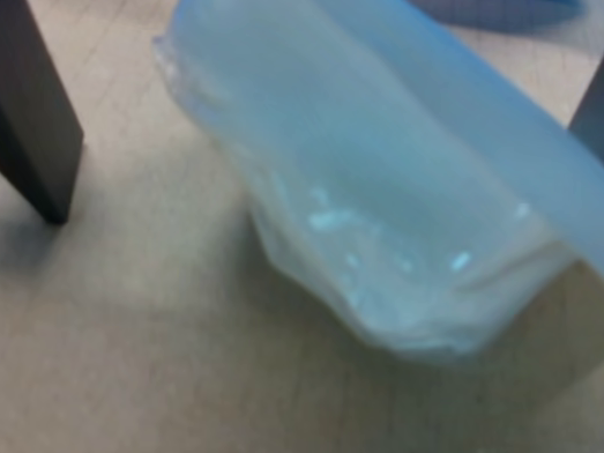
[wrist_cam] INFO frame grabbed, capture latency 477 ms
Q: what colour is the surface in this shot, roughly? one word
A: Beige
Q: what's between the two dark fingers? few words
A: a translucent bluish plastic bag
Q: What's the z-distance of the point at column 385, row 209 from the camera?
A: Relative to the camera, the point at column 385, row 209 sits at a depth of 11.5 centimetres.
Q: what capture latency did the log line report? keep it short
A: 477 ms
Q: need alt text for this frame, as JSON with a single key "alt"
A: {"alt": "Blurry close-up of a translucent bluish plastic bag between dark gripper fingers, above a beige surface"}
